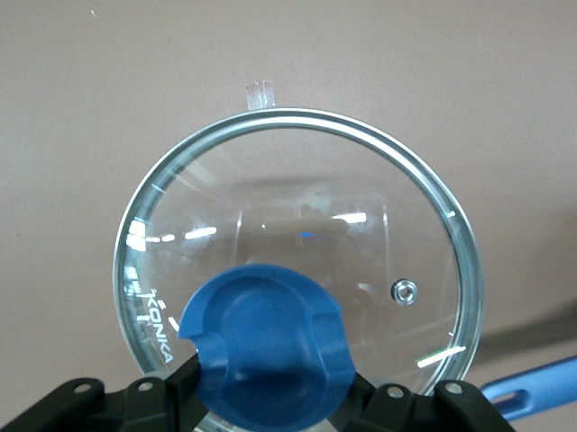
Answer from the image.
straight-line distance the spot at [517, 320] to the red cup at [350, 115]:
red cup not visible
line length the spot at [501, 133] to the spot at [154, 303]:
0.345 m
